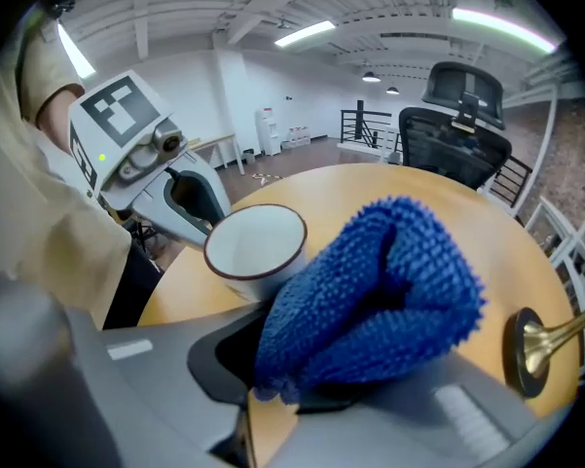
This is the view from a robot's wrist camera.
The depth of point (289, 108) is 3.22 meters.
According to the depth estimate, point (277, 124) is 3.25 meters from the camera.
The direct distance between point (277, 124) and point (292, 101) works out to 0.83 meters.
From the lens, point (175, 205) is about 0.12 meters away.
